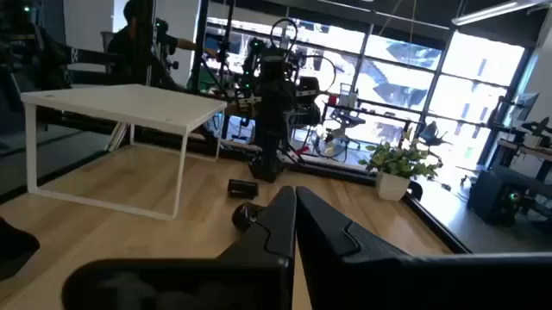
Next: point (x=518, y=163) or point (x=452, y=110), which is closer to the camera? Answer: point (x=518, y=163)
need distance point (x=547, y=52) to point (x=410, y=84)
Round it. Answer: 5 ft
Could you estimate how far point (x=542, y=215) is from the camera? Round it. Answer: 9 ft
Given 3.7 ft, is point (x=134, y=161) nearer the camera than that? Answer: yes
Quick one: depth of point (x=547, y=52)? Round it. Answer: 12 ft
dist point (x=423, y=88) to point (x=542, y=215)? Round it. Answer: 8 ft
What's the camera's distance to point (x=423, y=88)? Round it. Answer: 15 ft
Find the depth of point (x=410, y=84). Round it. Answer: 15 ft
